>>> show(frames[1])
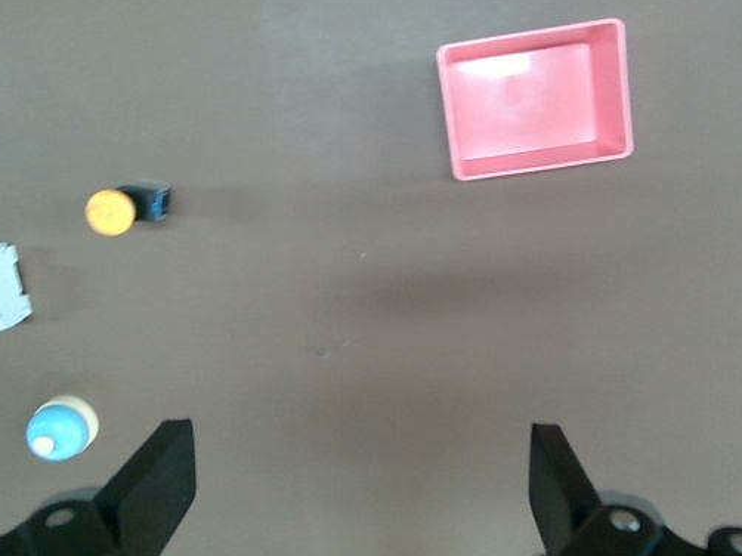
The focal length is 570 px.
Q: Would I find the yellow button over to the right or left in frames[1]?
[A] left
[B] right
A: [A] left
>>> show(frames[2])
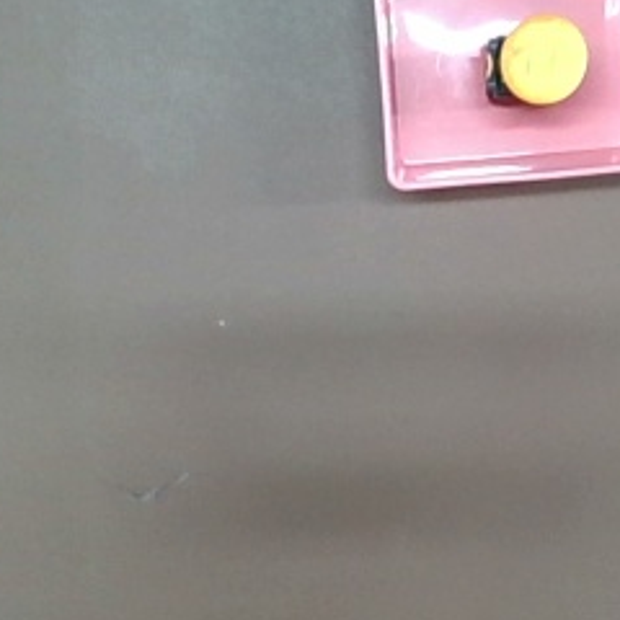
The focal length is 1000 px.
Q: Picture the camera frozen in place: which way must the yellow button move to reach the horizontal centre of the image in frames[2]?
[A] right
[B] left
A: [B] left
